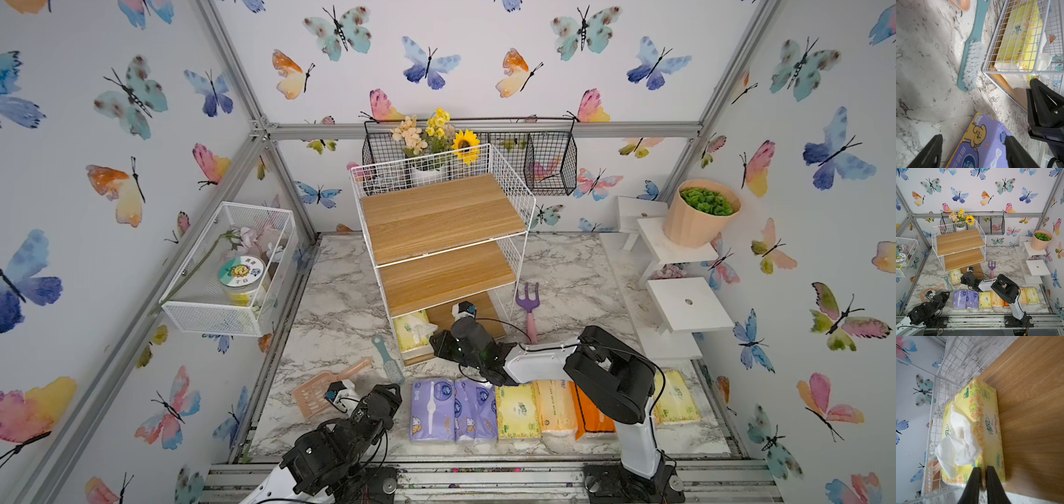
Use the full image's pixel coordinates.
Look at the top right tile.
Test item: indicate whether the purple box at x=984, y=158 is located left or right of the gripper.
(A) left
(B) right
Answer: (B) right
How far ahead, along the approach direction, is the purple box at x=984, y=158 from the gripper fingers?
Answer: 0.007 metres
